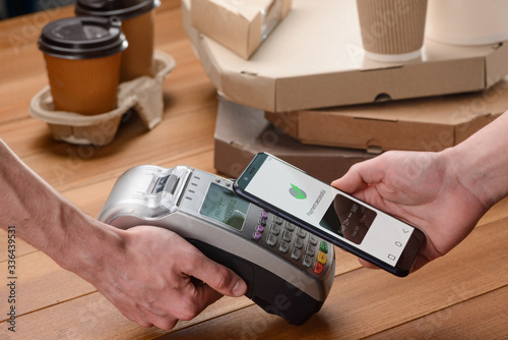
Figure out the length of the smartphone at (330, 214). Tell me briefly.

Probably 5.6 in.

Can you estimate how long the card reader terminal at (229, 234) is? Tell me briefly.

around 7.0 in

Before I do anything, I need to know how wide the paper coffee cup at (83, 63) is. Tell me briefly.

The paper coffee cup at (83, 63): about 3.8 in.

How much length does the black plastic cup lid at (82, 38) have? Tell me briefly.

Approximately 3.3 in.

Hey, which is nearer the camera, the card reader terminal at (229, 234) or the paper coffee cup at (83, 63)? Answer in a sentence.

That's the card reader terminal.

